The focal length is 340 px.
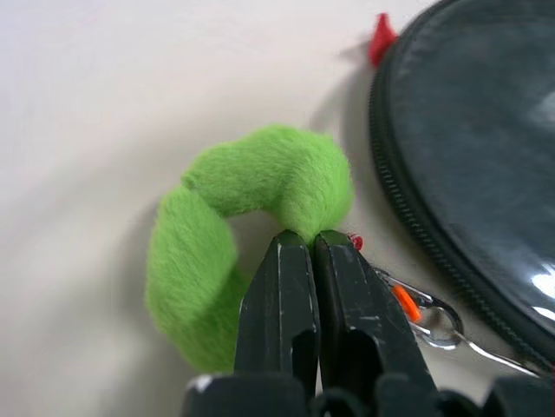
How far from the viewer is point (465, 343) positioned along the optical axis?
4.22 inches

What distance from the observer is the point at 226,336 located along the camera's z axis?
0.272 feet

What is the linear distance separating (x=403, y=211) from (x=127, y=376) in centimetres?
9.9

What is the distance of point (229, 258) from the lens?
9.7 cm

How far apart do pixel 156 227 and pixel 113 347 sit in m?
0.040

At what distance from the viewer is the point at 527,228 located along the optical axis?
113 millimetres

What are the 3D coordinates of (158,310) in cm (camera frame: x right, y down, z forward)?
(-3.0, 2.5, 8.6)

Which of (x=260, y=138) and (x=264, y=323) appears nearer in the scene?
(x=264, y=323)

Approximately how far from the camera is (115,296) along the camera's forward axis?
0.107 m

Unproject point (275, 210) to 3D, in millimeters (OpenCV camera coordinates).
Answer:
(-1, 0, 101)

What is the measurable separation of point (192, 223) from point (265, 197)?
22 mm

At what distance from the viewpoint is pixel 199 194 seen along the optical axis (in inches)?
3.87

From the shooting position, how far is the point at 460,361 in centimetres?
10.5

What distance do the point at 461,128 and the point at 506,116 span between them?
0.023m

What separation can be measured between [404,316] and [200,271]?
0.049 m

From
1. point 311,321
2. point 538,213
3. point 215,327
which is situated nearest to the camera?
point 311,321

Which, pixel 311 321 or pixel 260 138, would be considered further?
pixel 260 138

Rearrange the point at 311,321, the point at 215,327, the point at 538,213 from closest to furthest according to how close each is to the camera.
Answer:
the point at 311,321
the point at 215,327
the point at 538,213

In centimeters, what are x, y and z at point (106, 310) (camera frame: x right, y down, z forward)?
(-5.3, 3.1, 10.5)

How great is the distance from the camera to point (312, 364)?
0.062 m

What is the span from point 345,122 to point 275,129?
0.050 metres

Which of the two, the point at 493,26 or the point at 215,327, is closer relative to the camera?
the point at 215,327

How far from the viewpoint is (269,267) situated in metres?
0.075
